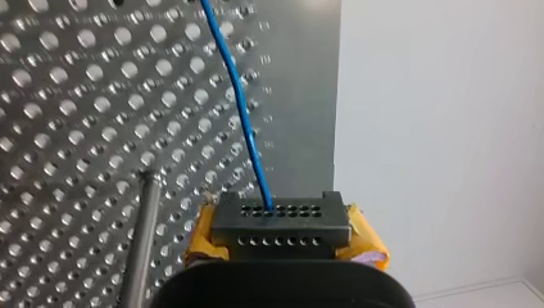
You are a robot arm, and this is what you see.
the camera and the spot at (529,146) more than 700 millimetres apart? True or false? True
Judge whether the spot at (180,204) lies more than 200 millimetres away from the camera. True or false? True
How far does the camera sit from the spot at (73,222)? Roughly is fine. About 272 millimetres
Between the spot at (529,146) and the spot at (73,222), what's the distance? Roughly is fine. About 1309 millimetres
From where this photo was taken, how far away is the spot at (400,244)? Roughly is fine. About 1256 millimetres
